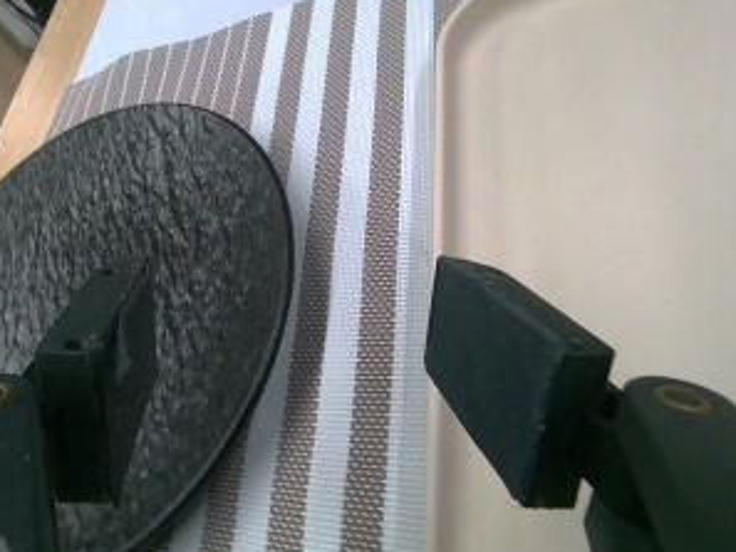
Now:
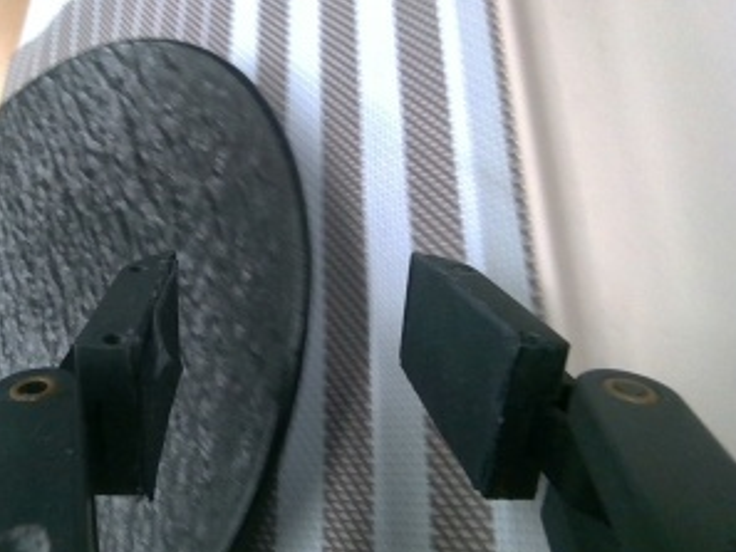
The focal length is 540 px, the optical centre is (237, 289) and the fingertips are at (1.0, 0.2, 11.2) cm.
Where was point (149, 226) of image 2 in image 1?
[175, 245]
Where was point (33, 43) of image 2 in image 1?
[87, 81]
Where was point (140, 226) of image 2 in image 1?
[167, 244]
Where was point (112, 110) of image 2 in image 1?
[156, 153]
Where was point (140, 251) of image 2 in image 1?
[165, 262]
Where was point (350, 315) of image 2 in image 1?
[314, 326]
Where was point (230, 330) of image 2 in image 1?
[230, 326]
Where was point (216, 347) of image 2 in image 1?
[219, 336]
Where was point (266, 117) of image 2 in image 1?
[274, 181]
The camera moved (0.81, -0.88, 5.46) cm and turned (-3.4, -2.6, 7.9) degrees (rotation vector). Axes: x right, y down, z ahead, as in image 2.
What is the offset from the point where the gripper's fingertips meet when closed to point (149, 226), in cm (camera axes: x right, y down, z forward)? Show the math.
Match in image 1: (175, 245)
Lens distortion: small
With the camera's turn undone = (175, 245) rotated by (3.4, 2.6, -7.9) degrees = (192, 220)
Shift in x = 192 - 149 = 43 px
Pixels from centre = 192 - 237 = -45 px
Depth = (focal length × move right - pixels from centre × move ahead) / shift = (540 × 0.81 - (-45) × 5.46) / 43 = (437.4 - (-245.7)) / 43 = 683.1 / 43 = 15.9 cm
Right of the camera = (x - centre x) × depth / focal length = (149 - 237) × 15.9 / 540 = -2.6 cm
Down from the camera = (y - centre y) × depth / focal length = (226 - 289) × 15.9 / 540 = -1.9 cm
From the fingertips = (right, down, depth) - fingertips = (-2.6, -1.9, 15.9) - (1.0, 0.2, 11.2) = (-3.6, -2.1, 4.7) cm
Between the fingers? no
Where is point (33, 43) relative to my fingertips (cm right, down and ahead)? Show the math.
Match in image 1: (87, 81)
Lens distortion: small
With the camera's turn undone = (87, 81) rotated by (3.4, 2.6, -7.9) degrees = (80, 68)
Shift in x = 80 - 33 = 47 px
Pixels from centre = 80 - 237 = -157 px
Depth = (focal length × move right - pixels from centre × move ahead) / shift = (540 × 0.81 - (-157) × 5.46) / 47 = (437.4 - (-857.22)) / 47 = 1294.62 / 47 = 27.5 cm
Right of the camera ≈ -10.5 cm
Down from the camera ≈ -12.6 cm
From the fingertips = (right, down, depth) - fingertips = (-10.5, -12.6, 27.5) - (1.0, 0.2, 11.2) = (-11.5, -12.8, 16.3) cm
Between the fingers? no
